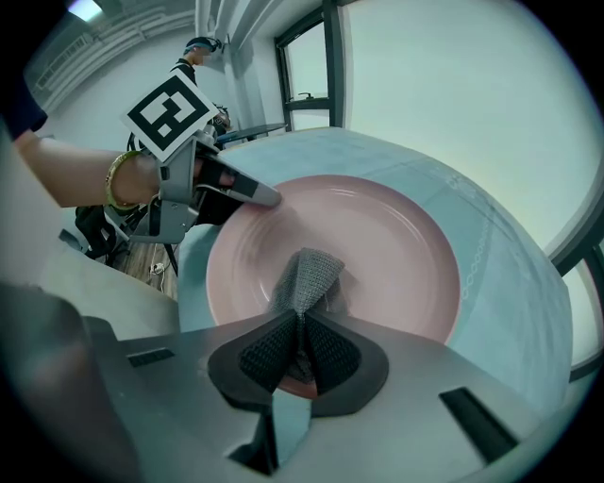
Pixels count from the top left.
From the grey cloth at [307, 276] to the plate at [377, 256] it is 0.098 m.
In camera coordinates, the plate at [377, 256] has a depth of 0.158 m.
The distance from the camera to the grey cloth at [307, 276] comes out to 0.111 m.
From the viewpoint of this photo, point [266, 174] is 0.315 m away.
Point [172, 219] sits 0.112 m from the camera.
